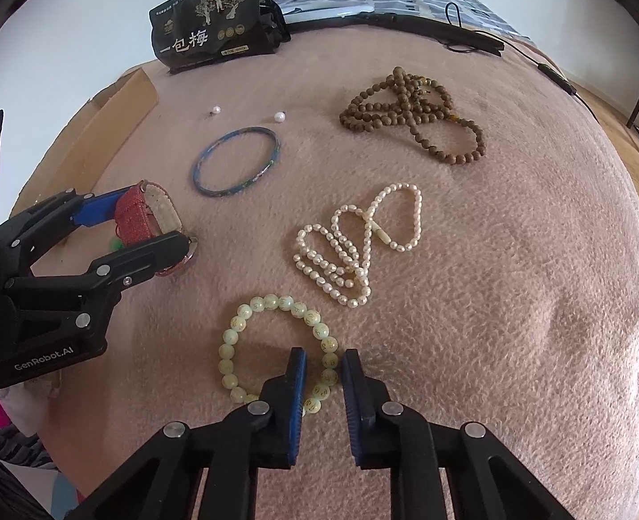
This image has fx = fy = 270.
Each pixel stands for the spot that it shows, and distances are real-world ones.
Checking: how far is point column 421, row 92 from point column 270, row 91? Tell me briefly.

That's roughly 14.5 centimeters.

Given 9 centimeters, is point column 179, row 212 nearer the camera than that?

no

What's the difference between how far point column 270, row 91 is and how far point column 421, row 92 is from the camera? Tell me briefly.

Around 4.6 centimeters deeper.

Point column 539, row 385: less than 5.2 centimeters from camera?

no

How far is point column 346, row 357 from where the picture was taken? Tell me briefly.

Depth: 10.9 centimeters.

